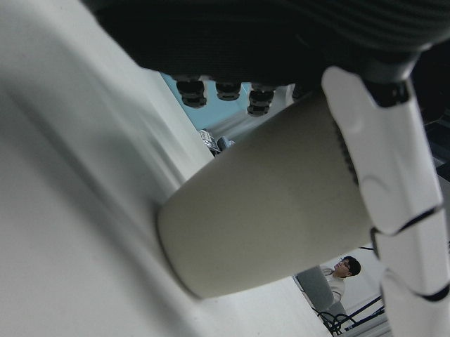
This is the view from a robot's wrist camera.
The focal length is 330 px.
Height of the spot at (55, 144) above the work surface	0 millimetres.
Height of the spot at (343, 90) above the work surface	85 millimetres.
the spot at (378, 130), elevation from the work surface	86 millimetres.
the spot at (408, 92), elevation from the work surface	95 millimetres.
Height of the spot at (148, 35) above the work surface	52 millimetres.
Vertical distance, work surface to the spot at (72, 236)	0 millimetres.
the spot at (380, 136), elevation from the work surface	86 millimetres.
